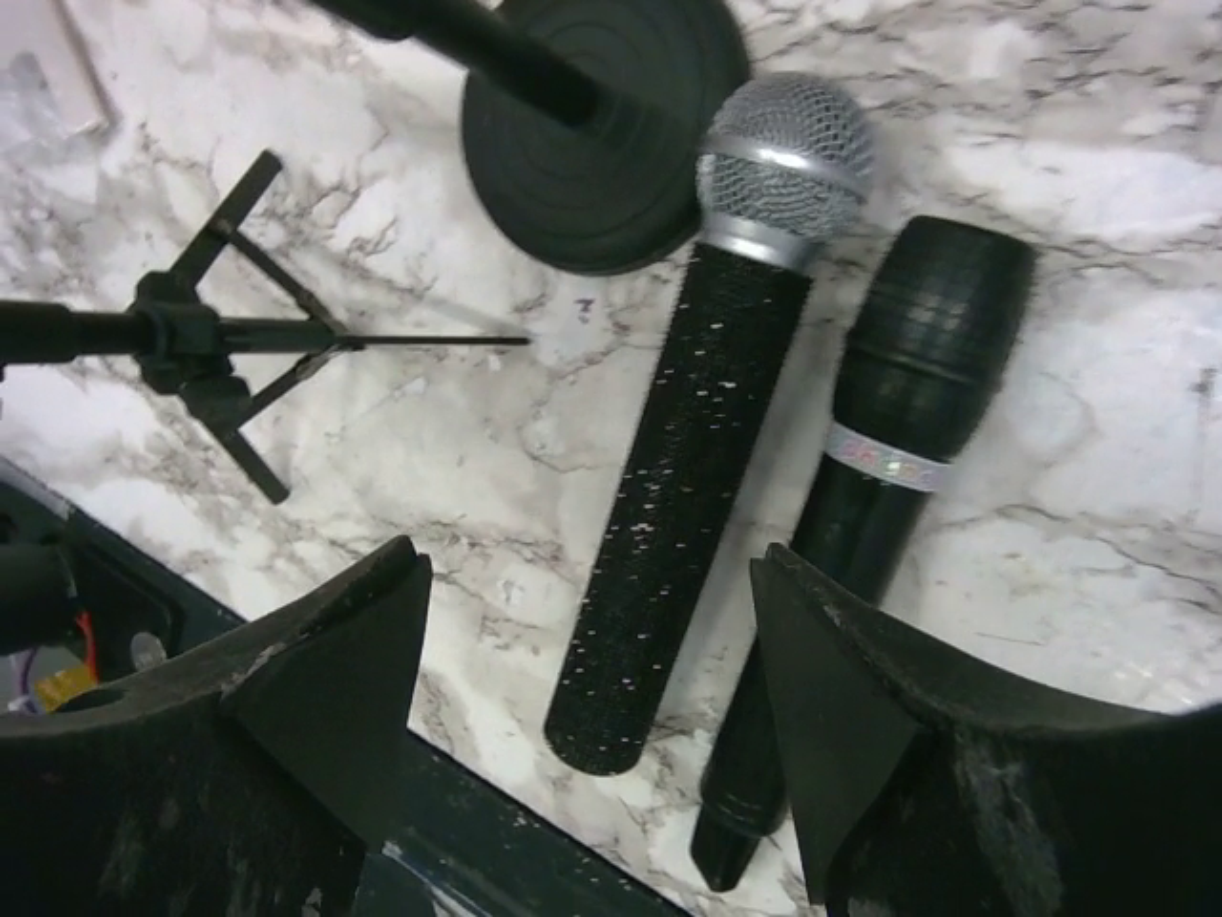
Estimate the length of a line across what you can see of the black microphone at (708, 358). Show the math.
Physical size ≈ 23.5 cm
Edges: (552, 747), (820, 81)
Apparent size = √((820 - 552)² + (747 - 81)²) = 718 px
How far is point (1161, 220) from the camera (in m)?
0.205
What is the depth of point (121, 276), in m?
0.394
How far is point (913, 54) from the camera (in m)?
0.225
